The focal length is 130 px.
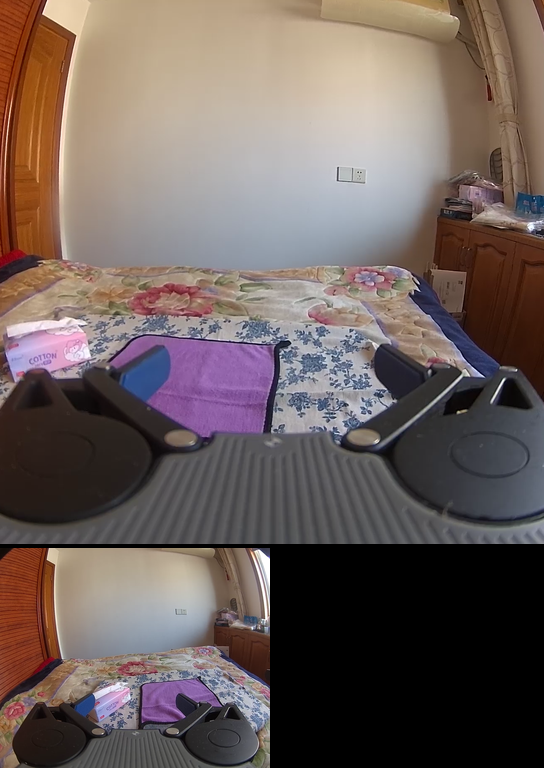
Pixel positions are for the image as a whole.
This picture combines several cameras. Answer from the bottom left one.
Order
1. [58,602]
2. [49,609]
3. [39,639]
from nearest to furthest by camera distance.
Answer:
[39,639] < [49,609] < [58,602]

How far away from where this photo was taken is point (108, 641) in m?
1.807

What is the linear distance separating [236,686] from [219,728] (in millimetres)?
564

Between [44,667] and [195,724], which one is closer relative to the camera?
[195,724]

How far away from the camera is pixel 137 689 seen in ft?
1.796

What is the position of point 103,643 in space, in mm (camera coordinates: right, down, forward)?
(-481, -322, 1814)

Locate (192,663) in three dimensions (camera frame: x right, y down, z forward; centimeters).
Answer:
(40.2, -1.7, 82.9)

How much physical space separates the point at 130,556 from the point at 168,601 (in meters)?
0.919

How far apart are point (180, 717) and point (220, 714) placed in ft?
0.963

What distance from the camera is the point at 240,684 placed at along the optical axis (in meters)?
0.441

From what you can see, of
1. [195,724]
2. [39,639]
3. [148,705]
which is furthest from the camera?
[39,639]

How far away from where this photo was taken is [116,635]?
1778 mm

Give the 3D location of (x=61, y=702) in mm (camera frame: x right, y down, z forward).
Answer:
(-342, 167, 483)

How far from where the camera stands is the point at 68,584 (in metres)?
1.468

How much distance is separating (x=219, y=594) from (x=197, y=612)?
61.2 centimetres

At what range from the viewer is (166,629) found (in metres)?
1.752

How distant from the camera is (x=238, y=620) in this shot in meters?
1.239

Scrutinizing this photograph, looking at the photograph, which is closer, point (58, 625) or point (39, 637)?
point (39, 637)

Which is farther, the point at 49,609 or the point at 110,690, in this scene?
the point at 49,609

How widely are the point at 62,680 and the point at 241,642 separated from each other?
5.986ft

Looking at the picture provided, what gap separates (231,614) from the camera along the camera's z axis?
132.0cm

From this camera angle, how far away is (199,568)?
1381mm

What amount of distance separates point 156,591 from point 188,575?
62.0 centimetres
